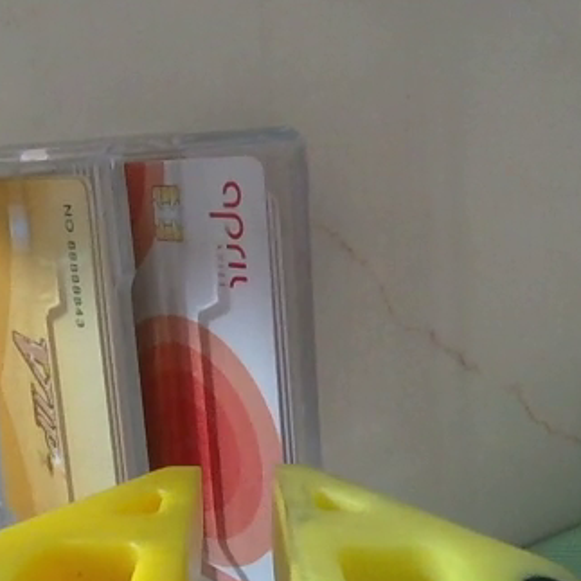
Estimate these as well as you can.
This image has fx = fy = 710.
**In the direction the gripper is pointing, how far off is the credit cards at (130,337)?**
About 0.049 meters, forward only.

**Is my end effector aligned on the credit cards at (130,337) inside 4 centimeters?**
yes

